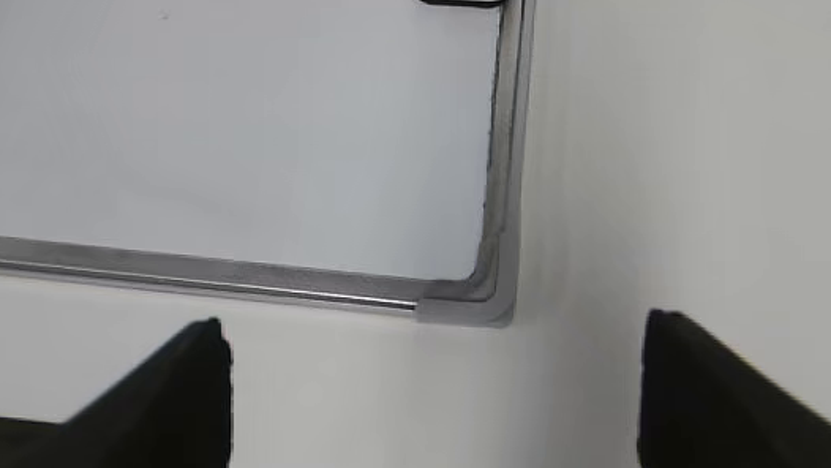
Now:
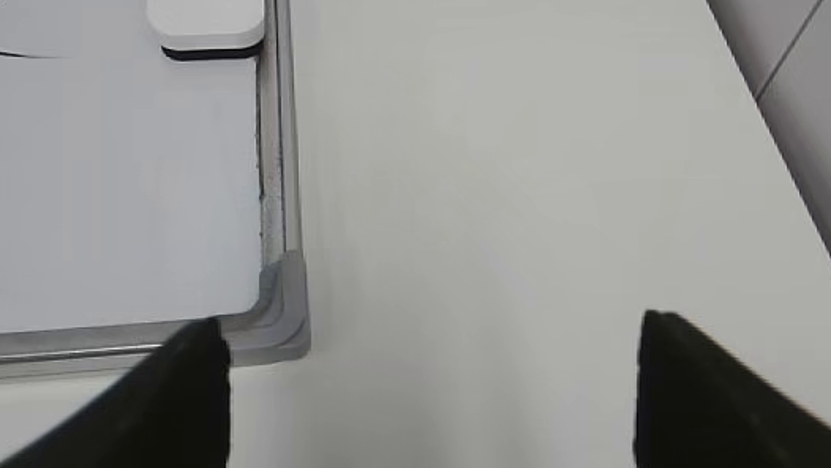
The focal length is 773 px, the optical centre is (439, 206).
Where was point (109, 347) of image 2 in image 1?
[349, 294]
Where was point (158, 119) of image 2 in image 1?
[403, 67]
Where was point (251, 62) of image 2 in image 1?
[496, 13]
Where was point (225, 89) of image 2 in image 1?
[467, 40]
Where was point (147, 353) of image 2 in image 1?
[379, 304]
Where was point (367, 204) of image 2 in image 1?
[585, 184]
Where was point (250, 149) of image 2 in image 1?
[483, 112]
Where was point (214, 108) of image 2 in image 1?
[454, 61]
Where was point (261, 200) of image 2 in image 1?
[488, 169]
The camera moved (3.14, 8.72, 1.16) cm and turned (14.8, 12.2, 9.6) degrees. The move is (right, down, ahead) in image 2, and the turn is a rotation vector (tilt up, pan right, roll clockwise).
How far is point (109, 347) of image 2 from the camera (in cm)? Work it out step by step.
In image 1: (349, 294)
Lens distortion: small
Without the rotation = (349, 294) rotated by (-14.8, -12.2, -9.6) degrees = (199, 548)
Parallax in y = 548 - 347 = 201 px
Pixels from centre = 548 - 206 = 342 px
Depth = (focal length * move down - pixels from centre * move ahead) / parallax = (773 * 8.72 - 342 * 1.16) / 201 = (6740.56 - 396.72) / 201 = 6343.84 / 201 = 31.6 cm
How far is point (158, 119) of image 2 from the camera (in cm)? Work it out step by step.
In image 1: (403, 67)
Lens distortion: small
Without the rotation = (403, 67) rotated by (-14.8, -12.2, -9.6) degrees = (229, 289)
Parallax in y = 289 - 119 = 170 px
Pixels from centre = 289 - 206 = 83 px
Depth = (focal length * move down - pixels from centre * move ahead) / parallax = (773 * 8.72 - 83 * 1.16) / 170 = (6740.56 - 96.28) / 170 = 6644.28 / 170 = 39.1 cm
